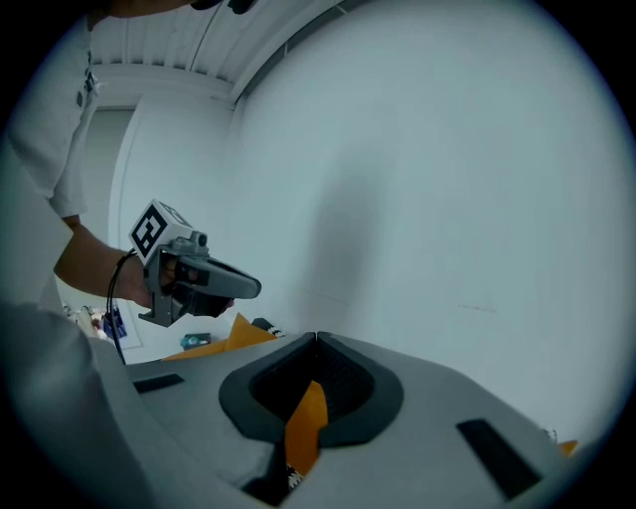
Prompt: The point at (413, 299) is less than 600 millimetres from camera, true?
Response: yes

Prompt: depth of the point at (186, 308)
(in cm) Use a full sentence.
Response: In this image, the depth of the point at (186, 308) is roughly 15.8 centimetres.

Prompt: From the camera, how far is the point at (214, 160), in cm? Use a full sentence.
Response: The z-distance from the camera to the point at (214, 160) is 112.9 centimetres.

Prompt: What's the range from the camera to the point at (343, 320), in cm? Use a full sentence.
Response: Seen from the camera, the point at (343, 320) lies at a depth of 51.2 centimetres.

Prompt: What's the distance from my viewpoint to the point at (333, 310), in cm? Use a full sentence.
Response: In camera coordinates, the point at (333, 310) has a depth of 54.1 centimetres.

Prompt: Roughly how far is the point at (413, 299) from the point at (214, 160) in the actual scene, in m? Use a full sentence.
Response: The direct distance between the point at (413, 299) and the point at (214, 160) works out to 1.804 metres.

